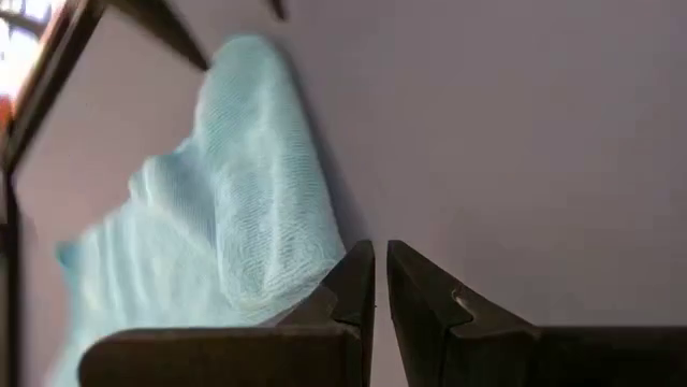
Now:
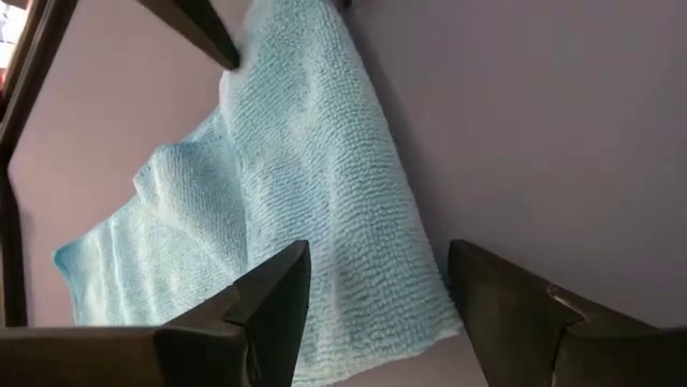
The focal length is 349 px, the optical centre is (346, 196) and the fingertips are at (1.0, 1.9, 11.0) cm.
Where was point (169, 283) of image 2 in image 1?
[154, 270]
